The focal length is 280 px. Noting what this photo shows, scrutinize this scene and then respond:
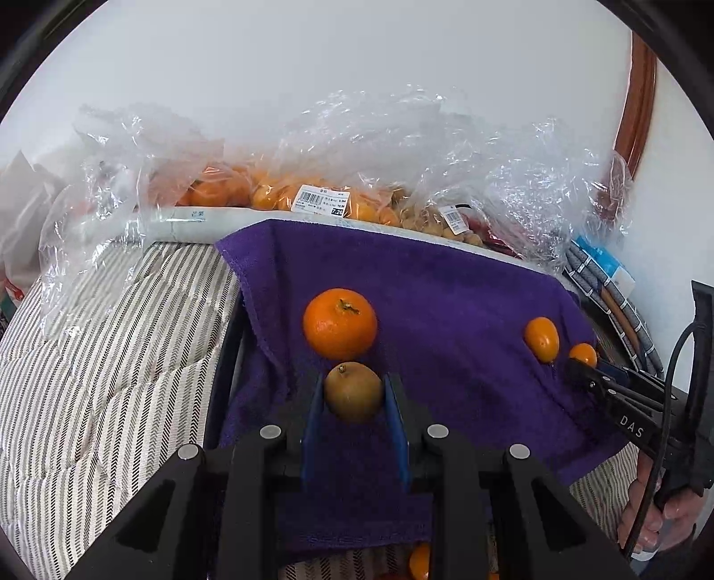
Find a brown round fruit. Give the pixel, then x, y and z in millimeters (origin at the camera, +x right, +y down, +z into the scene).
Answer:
[353, 391], at (0, 32, 106)

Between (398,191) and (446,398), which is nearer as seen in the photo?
(446,398)

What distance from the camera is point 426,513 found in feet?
0.342

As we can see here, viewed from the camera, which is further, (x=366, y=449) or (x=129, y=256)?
(x=129, y=256)

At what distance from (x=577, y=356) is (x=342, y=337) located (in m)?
0.201

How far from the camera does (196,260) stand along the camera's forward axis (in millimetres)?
207

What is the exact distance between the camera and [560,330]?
0.235 meters

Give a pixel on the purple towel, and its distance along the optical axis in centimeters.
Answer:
[446, 304], 22.3 centimeters

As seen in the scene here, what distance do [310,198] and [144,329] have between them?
207 millimetres

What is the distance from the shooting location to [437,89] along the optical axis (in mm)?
271

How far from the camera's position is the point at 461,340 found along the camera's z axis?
19.6cm

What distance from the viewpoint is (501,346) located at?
20.0 centimetres

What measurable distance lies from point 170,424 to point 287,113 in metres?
0.342

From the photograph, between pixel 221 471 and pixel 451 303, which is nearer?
pixel 221 471

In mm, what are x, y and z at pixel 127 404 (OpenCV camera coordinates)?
(-130, 55, 111)

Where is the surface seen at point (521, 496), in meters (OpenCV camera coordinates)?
(0.041, 0.045, 0.045)

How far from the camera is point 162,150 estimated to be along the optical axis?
172 mm

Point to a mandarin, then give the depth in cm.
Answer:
[340, 324], 14.4 cm

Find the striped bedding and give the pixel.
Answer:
(112, 357)

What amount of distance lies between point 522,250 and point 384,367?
24.8 cm

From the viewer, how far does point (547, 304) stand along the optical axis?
251mm
